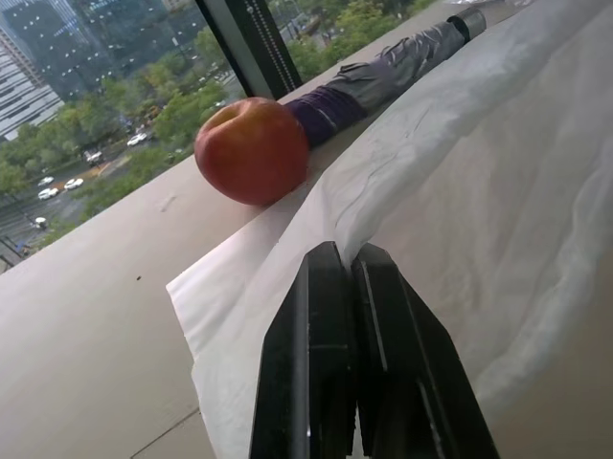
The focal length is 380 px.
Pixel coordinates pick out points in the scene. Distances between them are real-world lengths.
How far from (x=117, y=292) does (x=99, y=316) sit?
0.027 m

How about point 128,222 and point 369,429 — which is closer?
point 369,429

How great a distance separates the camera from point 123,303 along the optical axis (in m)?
0.309

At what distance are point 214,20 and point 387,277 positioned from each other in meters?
0.890

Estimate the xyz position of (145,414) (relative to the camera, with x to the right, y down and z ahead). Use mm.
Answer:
(-91, 103, 208)

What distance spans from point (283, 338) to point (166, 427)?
0.169m

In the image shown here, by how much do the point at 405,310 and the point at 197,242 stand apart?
0.296m

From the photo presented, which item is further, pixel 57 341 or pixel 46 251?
pixel 46 251

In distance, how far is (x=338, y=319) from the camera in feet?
0.212

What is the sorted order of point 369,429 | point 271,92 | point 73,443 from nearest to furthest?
point 369,429 → point 73,443 → point 271,92

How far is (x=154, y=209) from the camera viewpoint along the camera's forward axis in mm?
446

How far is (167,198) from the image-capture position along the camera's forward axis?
458 millimetres

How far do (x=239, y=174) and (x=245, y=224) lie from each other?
56mm

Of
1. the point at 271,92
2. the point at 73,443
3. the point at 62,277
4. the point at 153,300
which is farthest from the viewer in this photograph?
the point at 271,92

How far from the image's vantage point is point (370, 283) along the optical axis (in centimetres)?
7.3

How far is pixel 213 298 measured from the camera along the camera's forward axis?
26.0 centimetres

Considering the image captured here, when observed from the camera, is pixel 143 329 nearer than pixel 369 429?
No

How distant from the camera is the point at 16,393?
27.4 cm

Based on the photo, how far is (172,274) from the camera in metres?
0.313

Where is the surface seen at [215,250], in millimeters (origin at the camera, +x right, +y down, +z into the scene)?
(-76, 16, 311)

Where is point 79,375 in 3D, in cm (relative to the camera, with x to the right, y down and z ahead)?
(-16.0, 10.1, 26.1)

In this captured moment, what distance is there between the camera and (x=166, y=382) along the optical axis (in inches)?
8.70

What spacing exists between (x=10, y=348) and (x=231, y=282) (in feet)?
0.753
